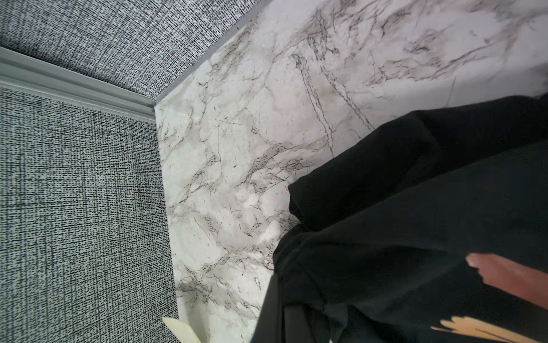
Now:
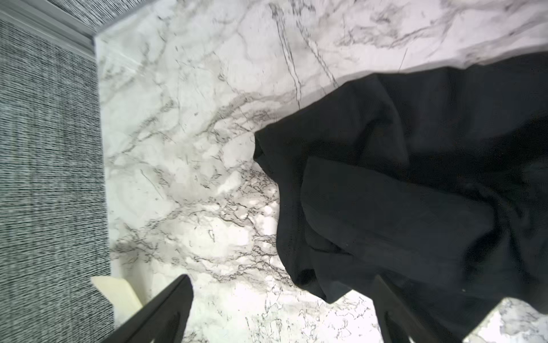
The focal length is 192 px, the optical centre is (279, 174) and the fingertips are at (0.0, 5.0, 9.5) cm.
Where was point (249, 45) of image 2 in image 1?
[276, 97]
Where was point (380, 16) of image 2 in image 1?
[415, 45]
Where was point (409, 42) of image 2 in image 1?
[457, 68]
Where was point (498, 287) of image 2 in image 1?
out of view
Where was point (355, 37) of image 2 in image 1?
[387, 73]
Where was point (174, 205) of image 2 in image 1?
[223, 251]
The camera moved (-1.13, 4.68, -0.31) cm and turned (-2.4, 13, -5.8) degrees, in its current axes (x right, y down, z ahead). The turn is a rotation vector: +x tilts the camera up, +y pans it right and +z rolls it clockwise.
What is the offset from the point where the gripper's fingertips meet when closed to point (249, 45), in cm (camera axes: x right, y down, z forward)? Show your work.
In image 1: (276, 97)
Lens distortion: small, but non-square pixels can throw off triangulation
Estimated depth ≈ 24.9 cm
Right of the camera ≈ -4.0 cm
Down from the camera ≈ -15.7 cm
Offset = (right, down, depth) - fingertips = (-4.0, -15.7, 24.9) - (0.0, 5.0, 9.5) = (-4.0, -20.7, 15.4) cm
Would closing now pinch that exact spot? no
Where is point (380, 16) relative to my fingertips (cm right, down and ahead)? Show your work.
In image 1: (415, 45)
Lens distortion: small
Without the rotation = (415, 45) rotated by (2.4, -13, 5.8) degrees = (371, 61)
Parallax in y = 61 - 16 = 45 px
Pixels from centre = 61 - 174 = -113 px
Depth = (focal length × move down - pixels from centre × move ahead) / parallax = (192 × 4.68 - (-113) × (-0.31)) / 45 = (898.56 - 35.03) / 45 = 863.53 / 45 = 19.2 cm
Right of the camera ≈ 10.0 cm
Down from the camera ≈ -14.9 cm
Offset = (right, down, depth) - fingertips = (10.0, -14.9, 19.2) - (0.0, 5.0, 9.5) = (10.0, -19.9, 9.7) cm
Would closing now pinch that exact spot? no
